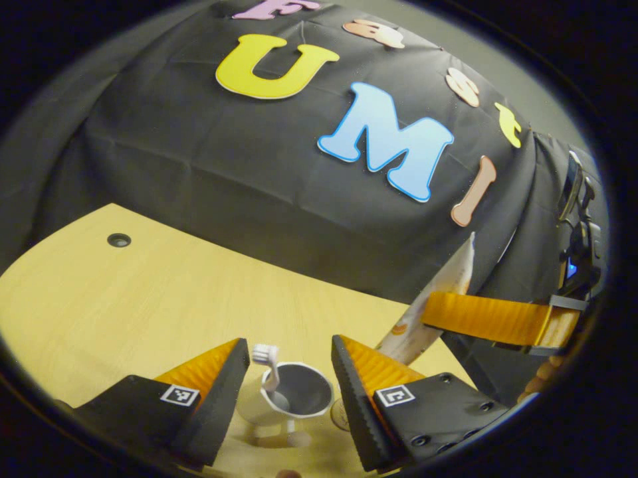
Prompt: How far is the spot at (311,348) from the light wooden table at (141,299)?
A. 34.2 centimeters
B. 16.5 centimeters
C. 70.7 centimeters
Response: A

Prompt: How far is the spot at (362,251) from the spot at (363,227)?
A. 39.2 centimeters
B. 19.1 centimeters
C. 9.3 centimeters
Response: C

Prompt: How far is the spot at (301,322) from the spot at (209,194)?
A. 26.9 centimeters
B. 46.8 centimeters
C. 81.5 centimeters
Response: B

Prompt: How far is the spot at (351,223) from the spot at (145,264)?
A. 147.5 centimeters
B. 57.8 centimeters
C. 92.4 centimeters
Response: B

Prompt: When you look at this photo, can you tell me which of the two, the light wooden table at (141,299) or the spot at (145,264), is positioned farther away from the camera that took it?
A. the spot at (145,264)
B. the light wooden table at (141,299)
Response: A

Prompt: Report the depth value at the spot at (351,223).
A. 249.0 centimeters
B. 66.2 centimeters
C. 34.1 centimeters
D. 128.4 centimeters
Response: B

